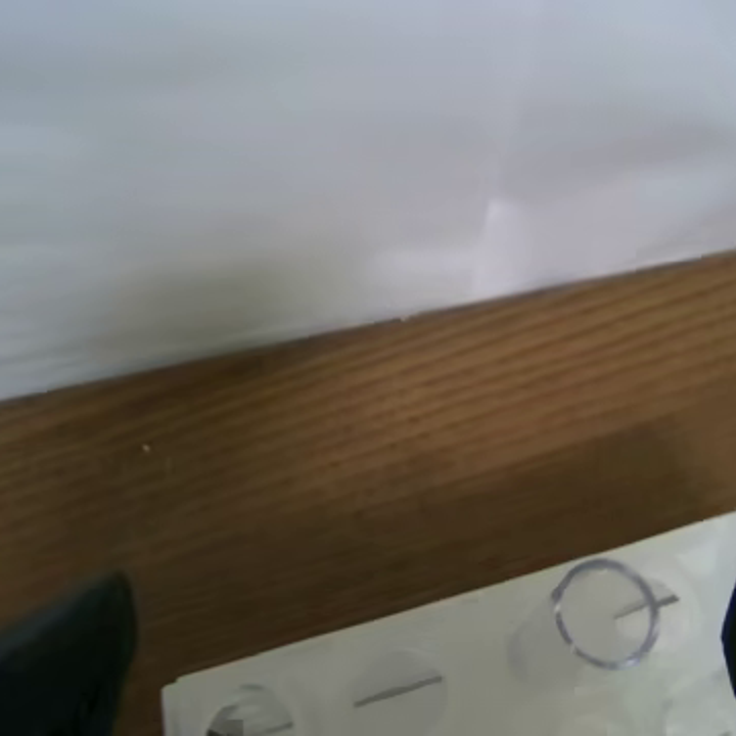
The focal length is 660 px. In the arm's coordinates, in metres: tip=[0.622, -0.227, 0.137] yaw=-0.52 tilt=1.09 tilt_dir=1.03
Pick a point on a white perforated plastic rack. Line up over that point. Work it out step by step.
White perforated plastic rack: pixel (489, 638)
Spot straight below the gripper: (420, 680)
Gap right in the image ≈ 0.014 m
Gap up in the image ≈ 0.008 m
Image right, in the arm's axes = (cos(yaw), sin(yaw)) = (cos(-0.52), sin(-0.52)) = (0.868, -0.497)
Image up, in the arm's axes = (-sin(yaw), cos(yaw)) = (0.497, 0.868)
Move = gap right × image right + gap up × image up = 0.014 × (0.868, -0.497) + 0.008 × (0.497, 0.868) = (0.016, 0.000) m
Target = tip + move = (0.622, -0.227) + (0.016, 0.000) = (0.638, -0.227) m
Distance to move = √(0.016² + 0.000²) = 0.016 m
Lined up before moving (within 0.02 m)? 0.016 < 0.02, so yes
